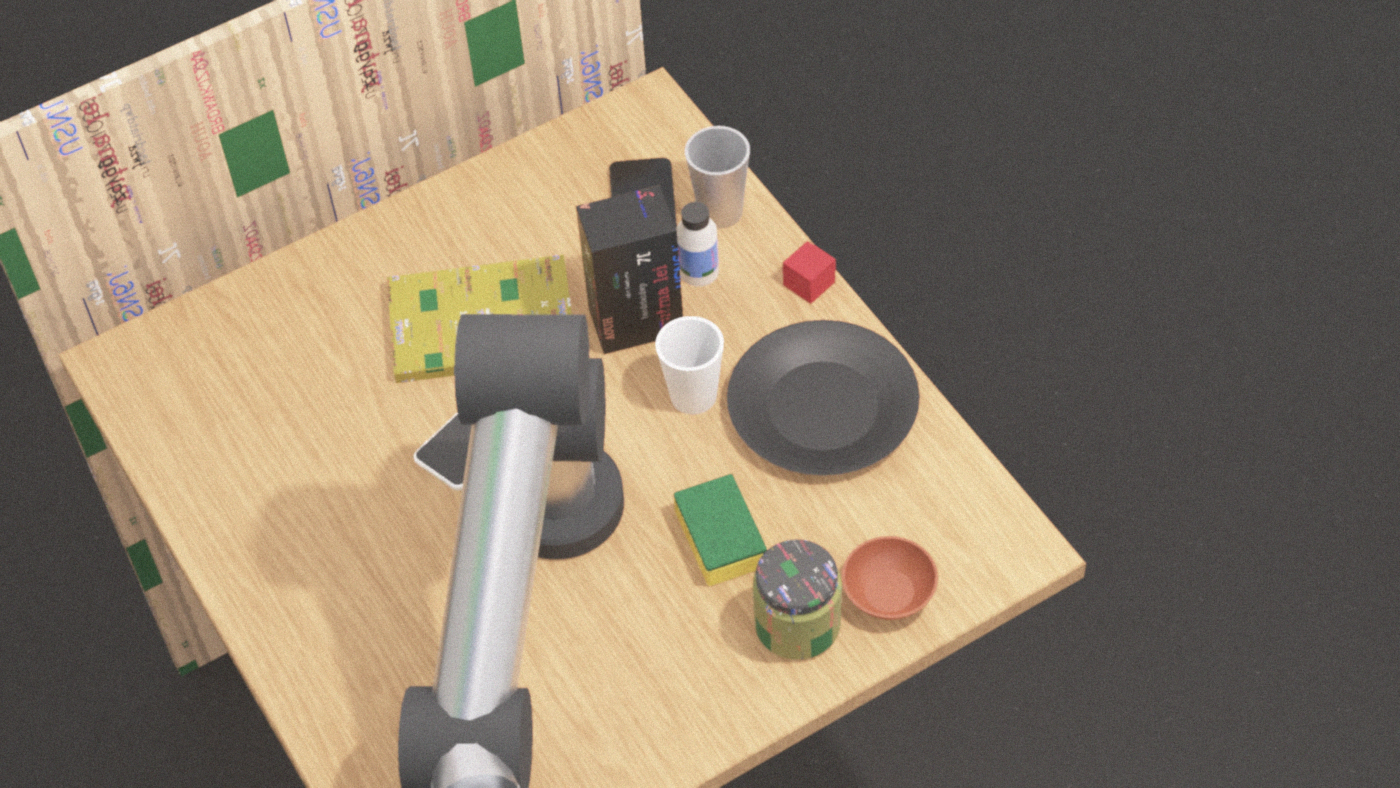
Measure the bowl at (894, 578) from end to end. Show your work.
True size ≈ 9.4 cm
Endpoints: (842, 578), (937, 578)
Size in the image = 937 - 842 = 95 px
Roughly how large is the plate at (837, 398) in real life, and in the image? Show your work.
True size ≈ 20.0 cm
Endpoints: (727, 398), (919, 398)
Size in the image = 919 - 727 = 192 px
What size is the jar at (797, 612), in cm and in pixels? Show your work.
True size ≈ 11.9 cm
Endpoints: (797, 539), (797, 659)
Size in the image = 659 - 539 = 120 px
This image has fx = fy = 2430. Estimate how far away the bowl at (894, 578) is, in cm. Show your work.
Depth = focal length × true size / size in the image = 2430 × 9.4 / 95 = 240.4 cm
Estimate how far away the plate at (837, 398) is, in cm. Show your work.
Depth = focal length × true size / size in the image = 2430 × 20.0 / 192 = 253.1 cm
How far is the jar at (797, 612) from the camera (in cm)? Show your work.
Depth = focal length × true size / size in the image = 2430 × 11.9 / 120 = 241.0 cm
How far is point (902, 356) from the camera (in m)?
2.56
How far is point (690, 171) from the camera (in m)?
2.64
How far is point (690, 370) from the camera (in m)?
2.48
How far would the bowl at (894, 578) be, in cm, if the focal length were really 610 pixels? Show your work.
Depth = focal length × true size / size in the image = 610 × 9.4 / 95 = 60.4 cm
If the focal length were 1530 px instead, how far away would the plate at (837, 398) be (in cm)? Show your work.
Depth = focal length × true size / size in the image = 1530 × 20.0 / 192 = 159.4 cm
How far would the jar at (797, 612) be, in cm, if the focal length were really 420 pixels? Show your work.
Depth = focal length × true size / size in the image = 420 × 11.9 / 120 = 41.6 cm
